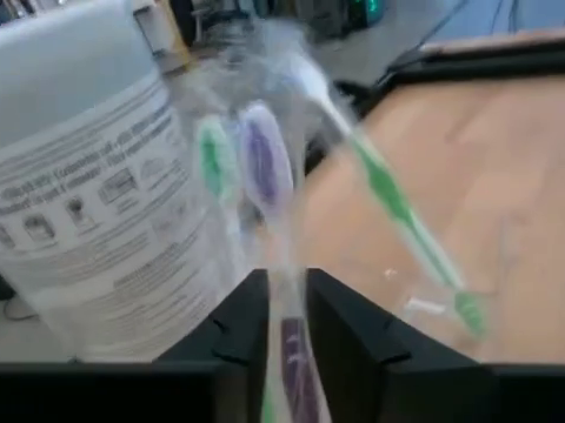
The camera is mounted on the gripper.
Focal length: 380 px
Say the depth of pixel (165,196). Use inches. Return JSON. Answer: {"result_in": 5.9}
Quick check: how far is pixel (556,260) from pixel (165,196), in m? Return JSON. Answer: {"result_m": 0.239}
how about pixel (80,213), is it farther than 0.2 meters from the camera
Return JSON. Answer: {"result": false}
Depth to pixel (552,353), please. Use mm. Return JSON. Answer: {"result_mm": 203}
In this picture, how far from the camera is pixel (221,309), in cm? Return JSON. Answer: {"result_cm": 7.8}
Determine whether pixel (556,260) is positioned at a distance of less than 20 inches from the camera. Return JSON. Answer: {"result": true}
